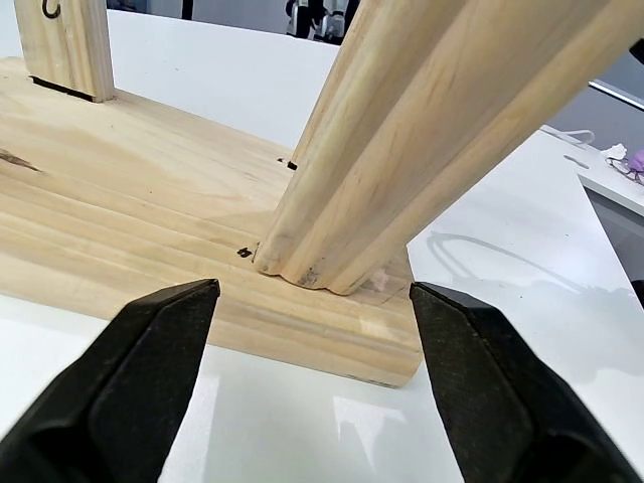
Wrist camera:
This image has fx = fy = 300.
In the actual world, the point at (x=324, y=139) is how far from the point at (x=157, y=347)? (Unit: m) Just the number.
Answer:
0.07
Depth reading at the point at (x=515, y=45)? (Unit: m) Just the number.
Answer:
0.06
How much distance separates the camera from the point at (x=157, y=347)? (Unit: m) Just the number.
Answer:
0.07
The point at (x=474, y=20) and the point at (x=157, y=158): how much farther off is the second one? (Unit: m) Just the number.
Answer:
0.09
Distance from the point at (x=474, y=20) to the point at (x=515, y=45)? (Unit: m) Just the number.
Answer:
0.01
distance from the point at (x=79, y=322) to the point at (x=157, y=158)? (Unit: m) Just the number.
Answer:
0.09
